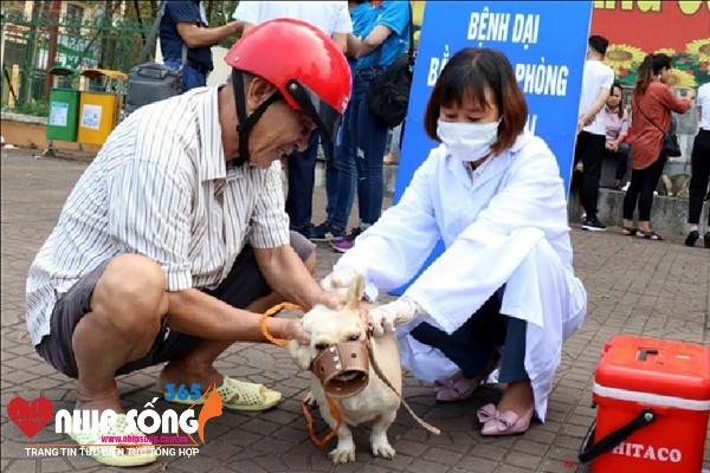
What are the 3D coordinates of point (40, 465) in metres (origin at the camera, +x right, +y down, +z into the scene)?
(-0.90, 0.66, 2.46)

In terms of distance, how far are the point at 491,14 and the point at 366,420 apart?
10.1 feet

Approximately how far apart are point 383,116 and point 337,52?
11.0 ft

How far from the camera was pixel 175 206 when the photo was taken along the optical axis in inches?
93.9

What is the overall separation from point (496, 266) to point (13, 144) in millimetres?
11969

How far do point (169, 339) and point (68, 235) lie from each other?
456mm

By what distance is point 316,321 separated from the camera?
7.78ft

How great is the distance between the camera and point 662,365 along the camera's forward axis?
97.3 inches

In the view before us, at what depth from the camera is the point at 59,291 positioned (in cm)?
254

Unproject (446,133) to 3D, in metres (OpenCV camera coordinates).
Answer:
(0.32, -0.36, 2.95)

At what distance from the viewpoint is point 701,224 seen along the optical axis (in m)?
9.27

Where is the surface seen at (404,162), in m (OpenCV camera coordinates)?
(0.28, -0.43, 4.95)

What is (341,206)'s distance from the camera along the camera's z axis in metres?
6.18

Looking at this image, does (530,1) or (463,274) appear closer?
(463,274)

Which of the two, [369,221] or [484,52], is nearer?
[484,52]

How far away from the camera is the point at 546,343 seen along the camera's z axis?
282cm

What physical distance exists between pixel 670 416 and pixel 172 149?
1.59 meters

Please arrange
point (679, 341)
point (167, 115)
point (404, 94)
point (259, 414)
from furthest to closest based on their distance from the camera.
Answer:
point (404, 94) > point (679, 341) > point (259, 414) > point (167, 115)

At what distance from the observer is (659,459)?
2.45m

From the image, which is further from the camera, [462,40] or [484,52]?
[462,40]

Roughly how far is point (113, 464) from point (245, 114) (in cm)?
108

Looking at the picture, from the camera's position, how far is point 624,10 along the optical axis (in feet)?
38.1

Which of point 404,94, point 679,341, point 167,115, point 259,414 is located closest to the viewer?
point 167,115
